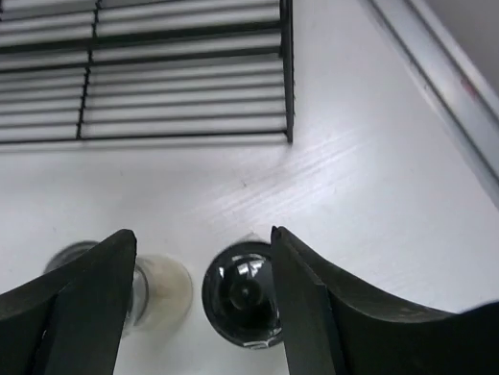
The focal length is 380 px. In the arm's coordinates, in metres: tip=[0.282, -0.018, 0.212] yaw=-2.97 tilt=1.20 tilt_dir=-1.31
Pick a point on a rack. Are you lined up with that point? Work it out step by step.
Rack: at (93, 48)
Spot straight below the gripper: (236, 260)
Gap right in the image ≈ -0.170 m
Gap up in the image ≈ 0.246 m
Image right, in the arm's axes = (cos(yaw), sin(yaw)) = (cos(-2.97), sin(-2.97)) = (-0.985, -0.171)
Image up, in the arm's axes = (-sin(yaw), cos(yaw)) = (0.171, -0.985)
Move = gap right × image right + gap up × image up = -0.170 × (-0.985, -0.171) + 0.246 × (0.171, -0.985) = (0.210, -0.213) m
Target = tip + move = (0.282, -0.018) + (0.210, -0.213) = (0.492, -0.231) m
Distance to move = √(0.210² + (-0.213)²) = 0.299 m
Lined up (within 0.02 m)? 0.299 ≥ 0.02, so no
